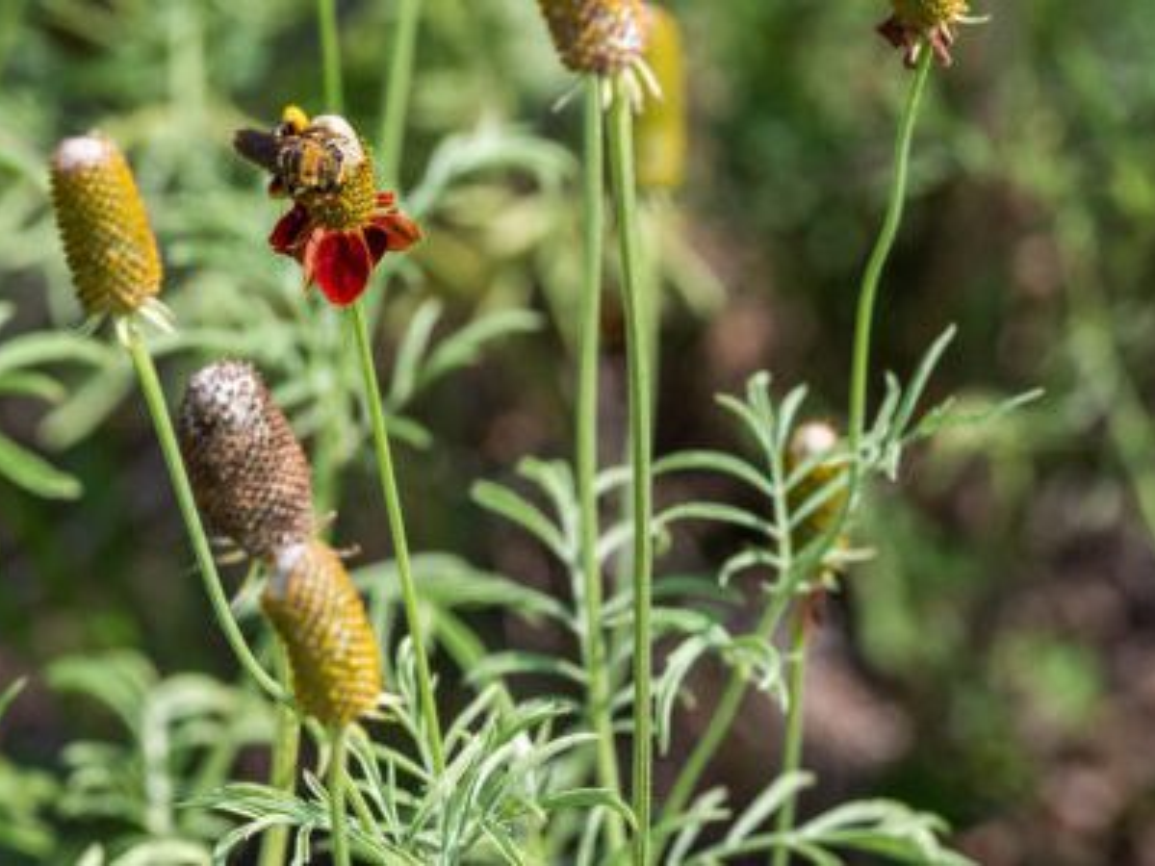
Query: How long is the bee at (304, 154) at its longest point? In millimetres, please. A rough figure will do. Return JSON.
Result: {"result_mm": 13}
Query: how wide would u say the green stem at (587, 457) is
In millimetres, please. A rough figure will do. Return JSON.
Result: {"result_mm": 2}
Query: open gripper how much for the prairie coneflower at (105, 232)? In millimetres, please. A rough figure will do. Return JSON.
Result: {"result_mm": 9}
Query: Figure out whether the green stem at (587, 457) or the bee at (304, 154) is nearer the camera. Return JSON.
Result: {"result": "bee"}
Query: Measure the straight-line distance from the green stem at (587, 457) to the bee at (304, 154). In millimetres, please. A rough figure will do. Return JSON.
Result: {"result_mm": 74}
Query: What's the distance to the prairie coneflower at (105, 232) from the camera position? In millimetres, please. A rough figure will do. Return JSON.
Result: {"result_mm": 385}
